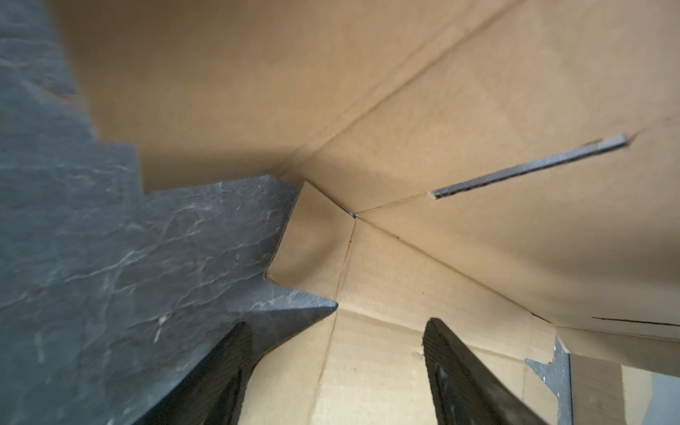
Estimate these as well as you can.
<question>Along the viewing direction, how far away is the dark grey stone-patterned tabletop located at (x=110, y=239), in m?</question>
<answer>Somewhere near 0.084 m.</answer>
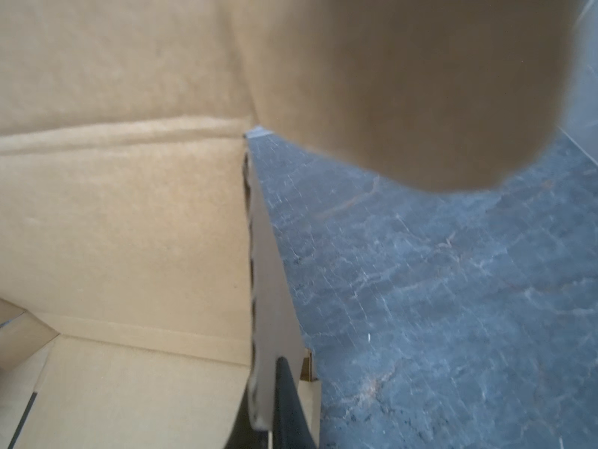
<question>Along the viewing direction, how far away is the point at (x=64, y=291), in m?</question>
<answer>Somewhere near 0.149 m.</answer>
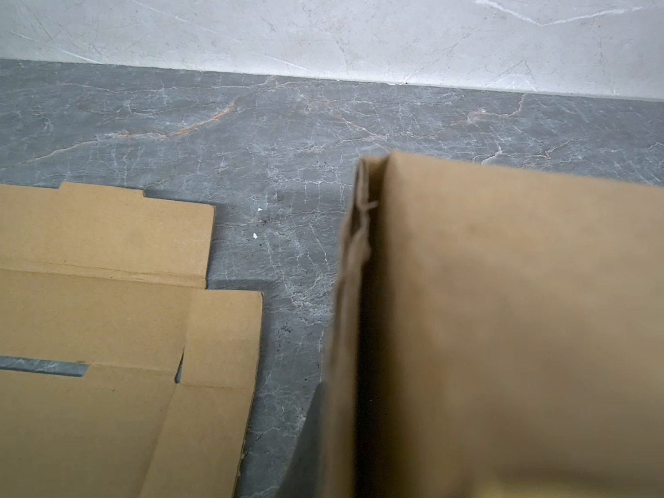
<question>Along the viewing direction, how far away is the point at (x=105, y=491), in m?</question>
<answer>Somewhere near 0.151 m.</answer>
